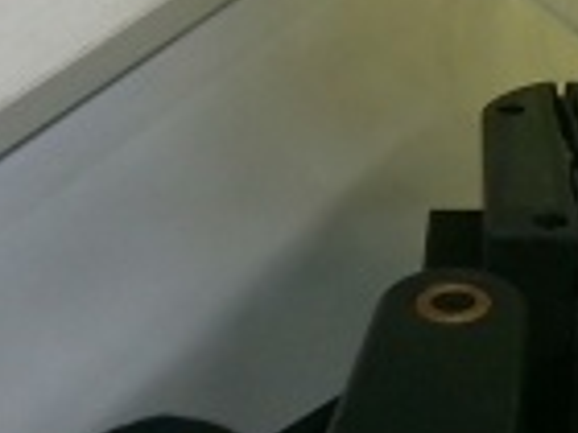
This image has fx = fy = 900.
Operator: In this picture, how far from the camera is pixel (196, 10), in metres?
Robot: Around 0.135 m.
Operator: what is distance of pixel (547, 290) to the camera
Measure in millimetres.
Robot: 75 mm, roughly.
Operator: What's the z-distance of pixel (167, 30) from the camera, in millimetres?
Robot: Roughly 133 mm from the viewpoint.
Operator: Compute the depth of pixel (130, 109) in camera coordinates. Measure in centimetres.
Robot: It's about 13.4 cm away.
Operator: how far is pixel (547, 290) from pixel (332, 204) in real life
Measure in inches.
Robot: 2.2 in
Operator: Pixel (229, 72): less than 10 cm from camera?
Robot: no
